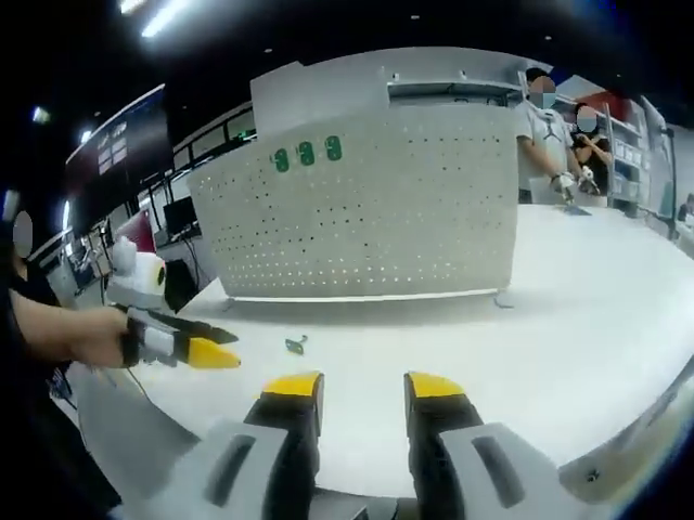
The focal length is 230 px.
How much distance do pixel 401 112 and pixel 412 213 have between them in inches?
7.11

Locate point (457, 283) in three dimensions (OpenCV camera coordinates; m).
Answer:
(0.195, 0.035, 0.436)

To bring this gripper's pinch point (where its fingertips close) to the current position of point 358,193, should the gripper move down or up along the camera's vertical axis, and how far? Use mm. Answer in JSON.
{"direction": "up", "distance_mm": 183}

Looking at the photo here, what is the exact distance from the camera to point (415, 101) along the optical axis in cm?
205.0

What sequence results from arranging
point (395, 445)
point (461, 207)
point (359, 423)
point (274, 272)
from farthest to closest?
point (274, 272)
point (461, 207)
point (359, 423)
point (395, 445)

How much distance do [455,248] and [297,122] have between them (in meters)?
2.822

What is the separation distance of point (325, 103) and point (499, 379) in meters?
3.051

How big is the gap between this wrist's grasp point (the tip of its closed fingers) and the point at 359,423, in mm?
185

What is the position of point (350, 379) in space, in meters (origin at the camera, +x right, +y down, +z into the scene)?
(-0.015, 0.170, 0.312)

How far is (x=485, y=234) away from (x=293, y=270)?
40.1 cm

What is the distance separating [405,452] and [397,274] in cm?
32.3

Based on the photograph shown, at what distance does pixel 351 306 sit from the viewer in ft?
1.590

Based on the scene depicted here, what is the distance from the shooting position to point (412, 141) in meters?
0.330

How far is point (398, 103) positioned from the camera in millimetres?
2077

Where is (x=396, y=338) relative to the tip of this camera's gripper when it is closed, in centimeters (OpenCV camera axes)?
(5.0, 6.9, 24.9)

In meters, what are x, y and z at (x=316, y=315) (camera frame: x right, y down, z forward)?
(-0.094, 0.106, 0.471)

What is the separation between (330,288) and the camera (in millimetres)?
495

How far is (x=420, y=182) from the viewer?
361 millimetres

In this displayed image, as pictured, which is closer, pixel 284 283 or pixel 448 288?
pixel 448 288

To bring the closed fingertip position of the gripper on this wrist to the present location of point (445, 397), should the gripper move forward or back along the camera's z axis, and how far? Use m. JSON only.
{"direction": "back", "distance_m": 0.044}

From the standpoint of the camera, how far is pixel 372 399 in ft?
0.902

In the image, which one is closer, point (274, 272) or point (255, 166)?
point (255, 166)

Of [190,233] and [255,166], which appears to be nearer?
[255,166]

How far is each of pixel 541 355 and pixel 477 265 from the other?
217 millimetres

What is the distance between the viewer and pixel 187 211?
2.312m

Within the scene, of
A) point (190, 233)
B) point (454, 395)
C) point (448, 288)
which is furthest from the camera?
point (190, 233)

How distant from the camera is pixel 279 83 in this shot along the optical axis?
2.123m
